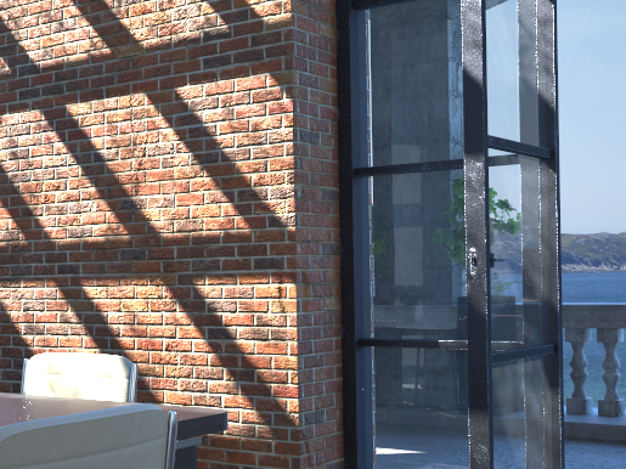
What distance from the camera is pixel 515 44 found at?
4.51 metres

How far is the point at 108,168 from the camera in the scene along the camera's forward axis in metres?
5.60

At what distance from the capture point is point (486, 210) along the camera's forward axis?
4.11 metres

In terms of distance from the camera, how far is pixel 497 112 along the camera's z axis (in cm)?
433

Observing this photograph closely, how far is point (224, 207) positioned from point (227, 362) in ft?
2.47

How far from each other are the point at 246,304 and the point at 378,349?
0.69m

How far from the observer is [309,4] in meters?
5.15

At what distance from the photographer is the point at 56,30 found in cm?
583

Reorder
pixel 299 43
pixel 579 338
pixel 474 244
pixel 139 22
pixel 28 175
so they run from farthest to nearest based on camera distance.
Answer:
pixel 579 338
pixel 28 175
pixel 139 22
pixel 299 43
pixel 474 244

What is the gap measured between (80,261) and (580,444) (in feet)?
12.5

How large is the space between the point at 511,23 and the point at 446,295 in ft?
4.28

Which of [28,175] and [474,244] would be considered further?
[28,175]

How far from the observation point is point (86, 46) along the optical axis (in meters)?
5.71

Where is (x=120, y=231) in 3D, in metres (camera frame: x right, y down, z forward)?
(-1.00, -0.02, 5.55)

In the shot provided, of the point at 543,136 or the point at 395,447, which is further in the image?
the point at 395,447

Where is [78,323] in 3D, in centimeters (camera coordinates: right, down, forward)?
(-126, 48, 570)

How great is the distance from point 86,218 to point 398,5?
194 cm

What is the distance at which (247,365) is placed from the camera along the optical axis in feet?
16.7

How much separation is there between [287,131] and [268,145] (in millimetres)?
120

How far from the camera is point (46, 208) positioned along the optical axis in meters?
5.84

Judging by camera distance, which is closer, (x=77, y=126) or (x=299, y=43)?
(x=299, y=43)

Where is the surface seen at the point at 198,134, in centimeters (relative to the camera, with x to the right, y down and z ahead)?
(-56, -49, 529)

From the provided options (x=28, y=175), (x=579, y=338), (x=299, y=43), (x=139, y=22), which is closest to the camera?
(x=299, y=43)
